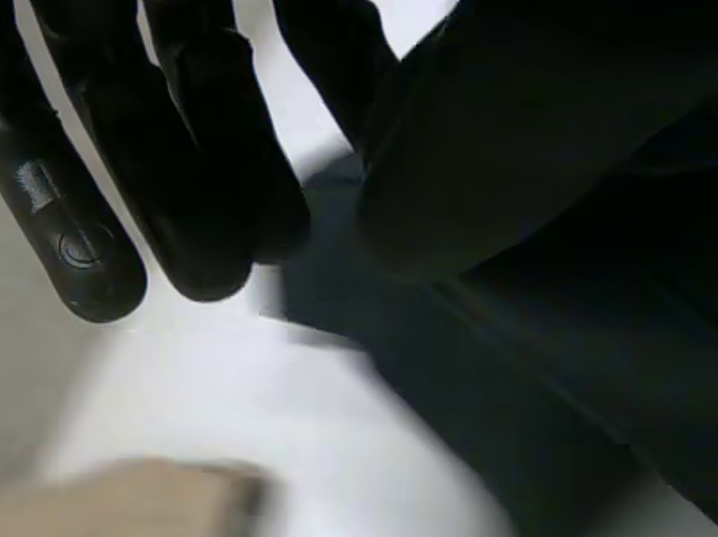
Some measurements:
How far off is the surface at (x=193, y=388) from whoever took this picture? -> 20.2 inches.
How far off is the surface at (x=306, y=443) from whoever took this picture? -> 14.8 inches.
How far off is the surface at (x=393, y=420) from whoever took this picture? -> 13.3 inches.
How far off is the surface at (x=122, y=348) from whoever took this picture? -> 26.8 inches.
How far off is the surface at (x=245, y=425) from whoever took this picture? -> 16.9 inches.
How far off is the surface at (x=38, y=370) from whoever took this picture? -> 25.8 inches.
